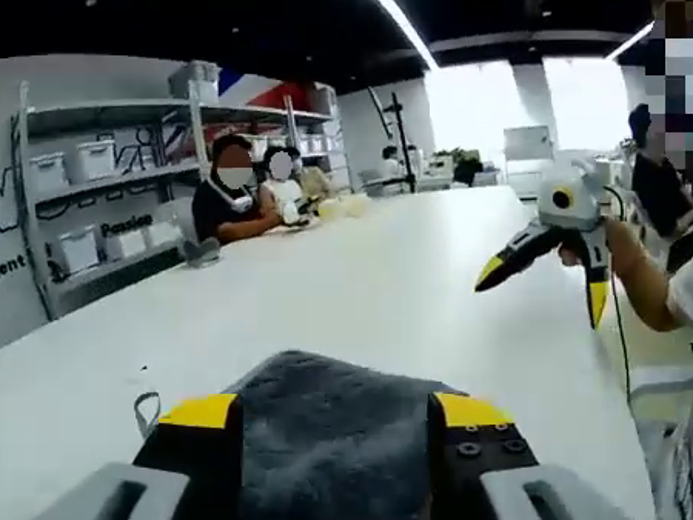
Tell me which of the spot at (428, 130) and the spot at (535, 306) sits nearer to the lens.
That would be the spot at (535, 306).

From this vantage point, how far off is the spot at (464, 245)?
The depth is 29.9 in.

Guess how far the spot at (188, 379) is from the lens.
I'd estimate 14.4 in.

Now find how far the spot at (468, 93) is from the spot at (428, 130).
Somewhere around 40.2 in.

